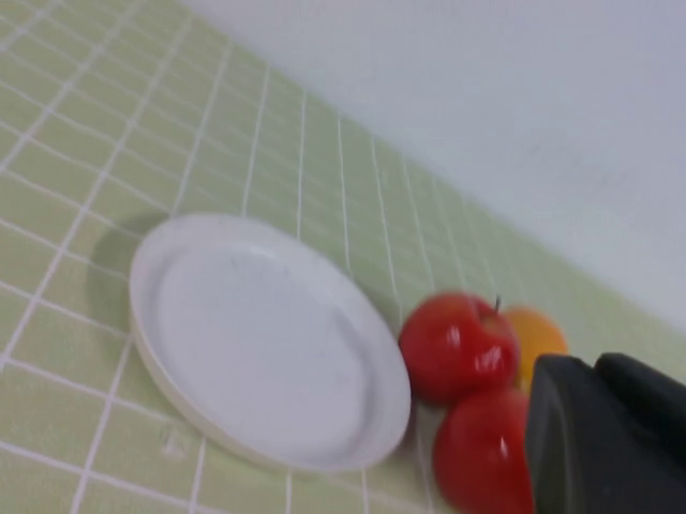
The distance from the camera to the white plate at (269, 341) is 0.382 m.
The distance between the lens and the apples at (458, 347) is 0.400 m.
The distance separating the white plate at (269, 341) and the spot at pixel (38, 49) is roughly 0.272 m.
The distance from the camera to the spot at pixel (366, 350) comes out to 0.430 m.
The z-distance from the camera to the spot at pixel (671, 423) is 0.085 m.
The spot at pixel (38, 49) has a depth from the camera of 0.460 m.
